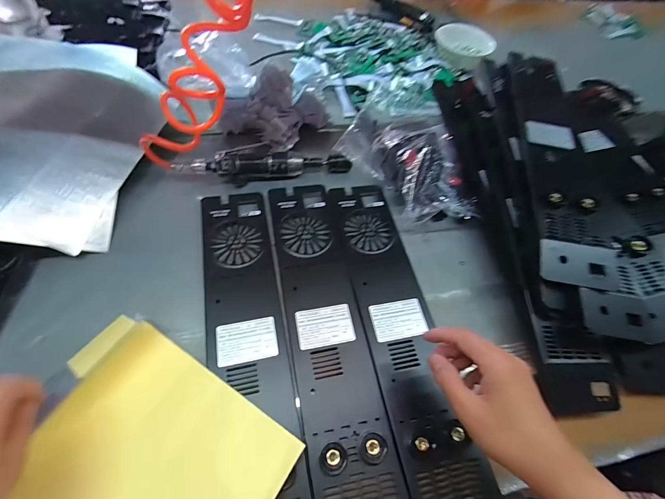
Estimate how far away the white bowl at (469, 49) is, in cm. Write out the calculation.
Edge pixels: (436, 46), (497, 46)
Real size ≈ 14.9 cm
Size in the image = 497 − 436 = 61 px
Focal length ≈ 320 px
Distance from the camera = focal length × real size / size in the image = 320 × 14.9 / 61 = 78.2 cm
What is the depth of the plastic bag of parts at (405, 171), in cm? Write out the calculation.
Edge pixels: (359, 111), (476, 216)
Real size ≈ 27.5 cm
Size in the image = √((476 − 359)² + (216 − 111)²) = 157 px
Distance from the camera = focal length × real size / size in the image = 320 × 27.5 / 157 = 56.1 cm
